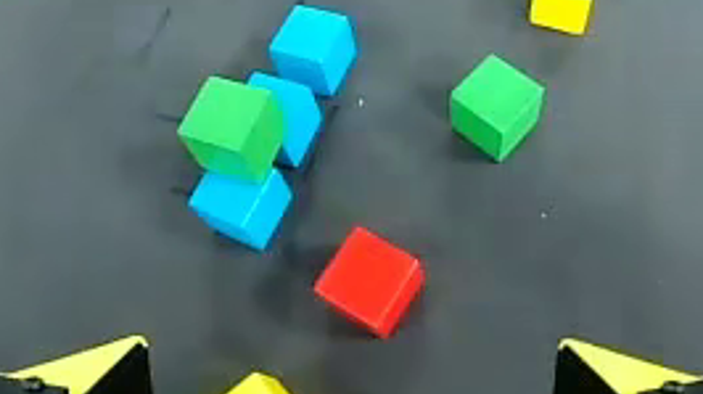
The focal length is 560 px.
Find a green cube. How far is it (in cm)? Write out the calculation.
Pixel: (233, 125)
Endpoints: (185, 113), (277, 144)
Span in the image = √((277 − 185)² + (144 − 113)²) = 97 px
Actual span ≈ 4.0 cm
Distance from the camera = focal length × actual span ÷ span in the image = 560 × 4.0 ÷ 97 = 23.1 cm
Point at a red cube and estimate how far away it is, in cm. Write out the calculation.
Pixel: (368, 278)
Endpoints: (334, 258), (408, 304)
Span in the image = √((408 − 334)² + (304 − 258)²) = 87 px
Actual span ≈ 3.3 cm
Distance from the camera = focal length × actual span ÷ span in the image = 560 × 3.3 ÷ 87 = 21.2 cm
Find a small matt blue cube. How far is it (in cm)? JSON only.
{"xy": [299, 104], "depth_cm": 25.1}
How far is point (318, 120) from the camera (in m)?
0.270
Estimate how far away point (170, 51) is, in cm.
31.7
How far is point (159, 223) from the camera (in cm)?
26.3
